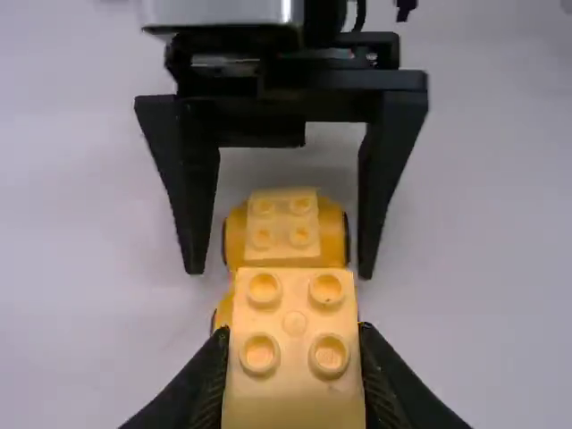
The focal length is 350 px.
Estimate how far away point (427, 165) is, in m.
0.22
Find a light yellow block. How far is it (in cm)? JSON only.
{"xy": [295, 366], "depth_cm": 8.1}
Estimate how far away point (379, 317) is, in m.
0.17
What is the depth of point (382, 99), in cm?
13.9
